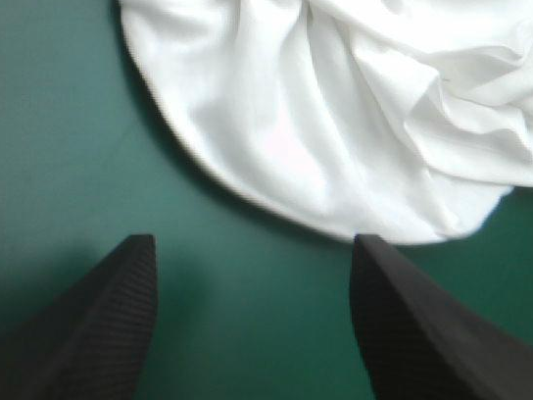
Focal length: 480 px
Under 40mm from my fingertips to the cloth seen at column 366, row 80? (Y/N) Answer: N
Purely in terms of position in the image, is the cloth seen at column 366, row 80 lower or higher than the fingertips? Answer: higher
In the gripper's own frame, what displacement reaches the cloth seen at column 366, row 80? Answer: right: 39mm, up: 31mm, forward: 67mm
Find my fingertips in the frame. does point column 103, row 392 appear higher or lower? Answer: lower
